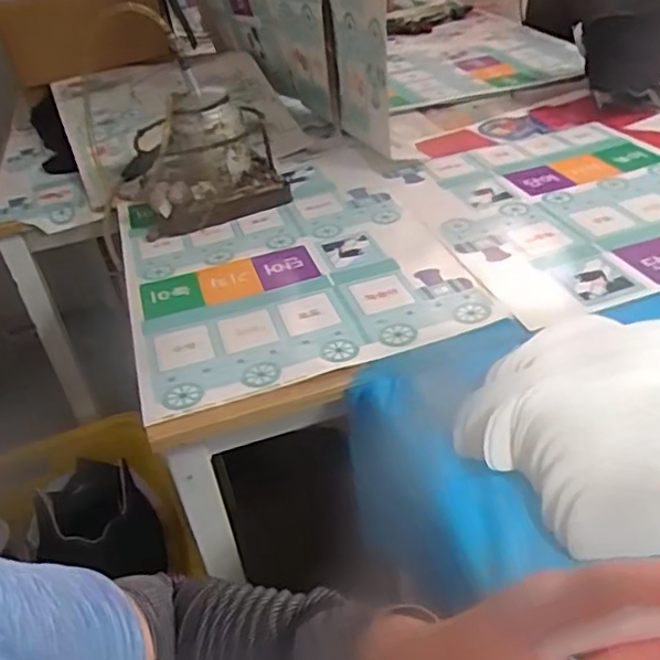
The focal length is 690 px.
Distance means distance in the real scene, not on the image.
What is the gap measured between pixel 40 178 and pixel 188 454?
2.242 feet

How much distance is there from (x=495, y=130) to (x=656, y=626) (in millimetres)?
1036

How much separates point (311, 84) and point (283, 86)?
12.7 centimetres

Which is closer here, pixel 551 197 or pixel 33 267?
pixel 551 197

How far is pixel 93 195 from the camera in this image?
41.62 inches

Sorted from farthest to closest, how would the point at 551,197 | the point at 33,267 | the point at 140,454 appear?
the point at 140,454, the point at 33,267, the point at 551,197

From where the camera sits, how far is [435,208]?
94.2 centimetres

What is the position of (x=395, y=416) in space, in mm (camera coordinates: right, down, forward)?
(61, 80, 637)

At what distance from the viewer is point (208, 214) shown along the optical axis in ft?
3.054

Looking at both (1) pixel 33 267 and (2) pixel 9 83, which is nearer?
(1) pixel 33 267

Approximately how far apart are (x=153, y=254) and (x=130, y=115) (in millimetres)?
379

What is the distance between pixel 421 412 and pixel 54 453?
0.813 meters

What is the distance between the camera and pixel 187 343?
0.740 m

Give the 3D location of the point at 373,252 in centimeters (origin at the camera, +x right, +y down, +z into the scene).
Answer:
(5.5, -9.8, 86.6)

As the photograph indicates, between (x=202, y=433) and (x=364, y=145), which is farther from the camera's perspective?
(x=364, y=145)

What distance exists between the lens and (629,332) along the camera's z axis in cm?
64.8

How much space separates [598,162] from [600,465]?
24.97 inches

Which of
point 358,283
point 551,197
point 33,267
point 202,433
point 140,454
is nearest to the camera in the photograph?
point 202,433

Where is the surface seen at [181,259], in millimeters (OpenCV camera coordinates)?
(-189, -89, 877)

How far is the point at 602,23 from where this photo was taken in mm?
1188

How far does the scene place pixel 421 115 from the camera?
1251 mm

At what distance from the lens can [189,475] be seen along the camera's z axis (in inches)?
27.38

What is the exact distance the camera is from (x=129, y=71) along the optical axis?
124.3cm
